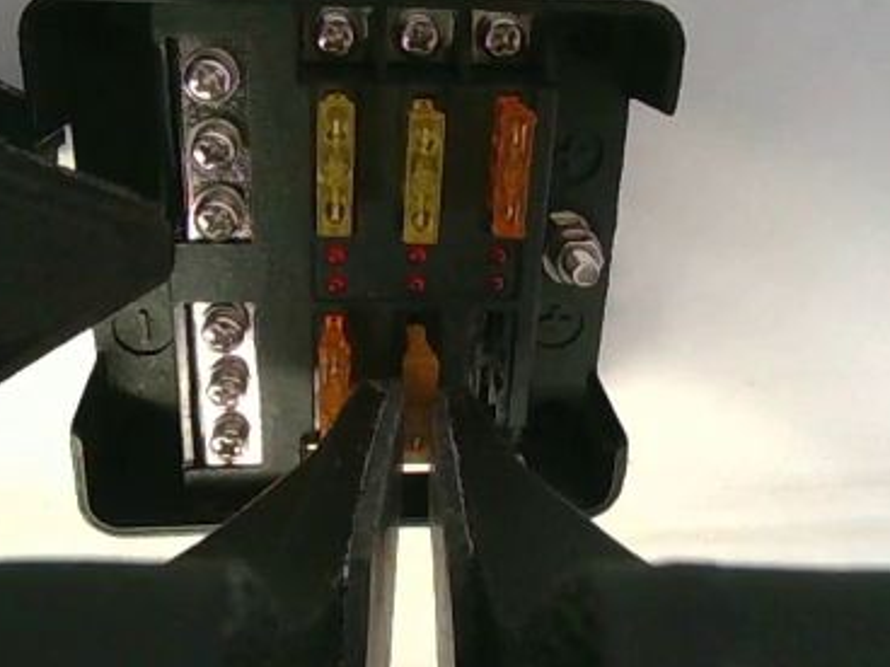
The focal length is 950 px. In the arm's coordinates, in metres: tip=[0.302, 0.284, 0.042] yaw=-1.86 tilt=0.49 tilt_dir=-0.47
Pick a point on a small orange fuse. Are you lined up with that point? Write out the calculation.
Small orange fuse: pixel (422, 361)
Going straight down, the gripper lands at: (396, 403)
Gap right in the image ≈ 0.005 m
Gap up in the image ≈ 0.006 m
Image right, in the arm's axes = (cos(yaw), sin(yaw)) = (cos(-1.86), sin(-1.86)) = (-0.285, -0.958)
Image up, in the arm's axes = (-sin(yaw), cos(yaw)) = (0.958, -0.285)
Move = gap right × image right + gap up × image up = 0.005 × (-0.285, -0.958) + 0.006 × (0.958, -0.285) = (0.004, -0.006) m
Goal = tip + move = (0.302, 0.284) + (0.004, -0.006) = (0.306, 0.278) m
Length of the move = √(0.004² + (-0.006)²) = 0.007 m
Lined up (within 0.02 m)? 0.007 < 0.02, so yes
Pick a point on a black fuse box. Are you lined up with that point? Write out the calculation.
Black fuse box: pixel (378, 66)
Going straight down, the gripper lands at: (396, 403)
Gap right in the image ≈ -0.001 m
Gap up in the image ≈ 0.051 m
Image right, in the arm's axes = (cos(yaw), sin(yaw)) = (cos(-1.86), sin(-1.86)) = (-0.285, -0.958)
Image up, in the arm's axes = (-sin(yaw), cos(yaw)) = (0.958, -0.285)
Move = gap right × image right + gap up × image up = -0.001 × (-0.285, -0.958) + 0.051 × (0.958, -0.285) = (0.049, -0.014) m
Goal = tip + move = (0.302, 0.284) + (0.049, -0.014) = (0.351, 0.270) m
Length of the move = √(0.049² + (-0.014)²) = 0.051 m
Lined up (within 0.02 m)? 0.051 ≥ 0.02, so no
